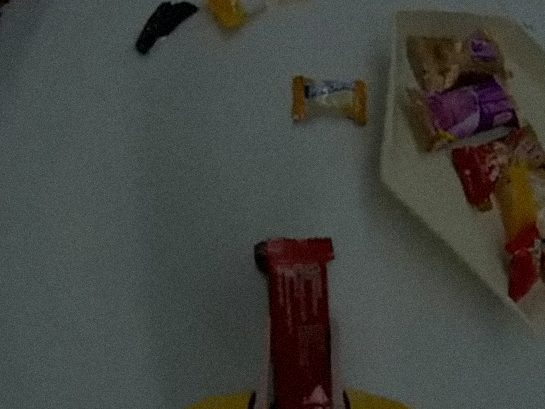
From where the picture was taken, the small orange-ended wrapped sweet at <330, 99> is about 16.0 centimetres away.
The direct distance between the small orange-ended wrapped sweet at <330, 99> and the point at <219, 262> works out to 10.1 centimetres.
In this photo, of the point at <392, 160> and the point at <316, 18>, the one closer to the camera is the point at <392, 160>.
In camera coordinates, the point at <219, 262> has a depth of 14.5 centimetres.
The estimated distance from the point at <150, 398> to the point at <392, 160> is 17.3 centimetres.
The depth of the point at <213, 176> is 15.6 centimetres.
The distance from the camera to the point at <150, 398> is 12.7 centimetres.
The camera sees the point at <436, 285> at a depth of 14.0 centimetres.
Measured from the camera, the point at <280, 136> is 16.1 centimetres away.
